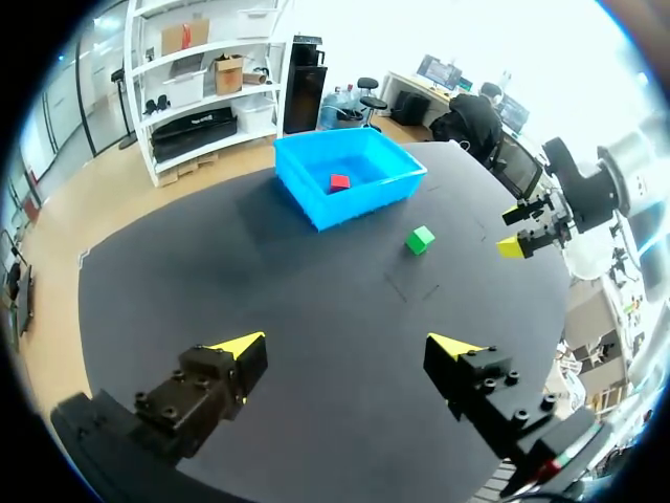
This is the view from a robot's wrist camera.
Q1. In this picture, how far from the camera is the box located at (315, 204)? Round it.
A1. About 29 cm from the camera.

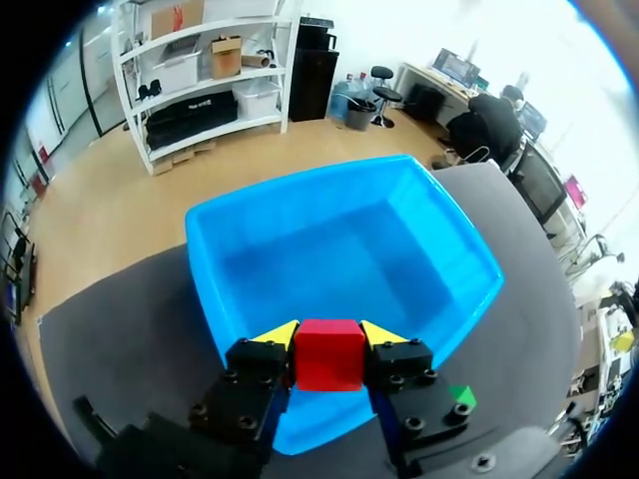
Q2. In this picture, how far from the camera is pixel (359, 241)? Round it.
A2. About 22 cm from the camera.

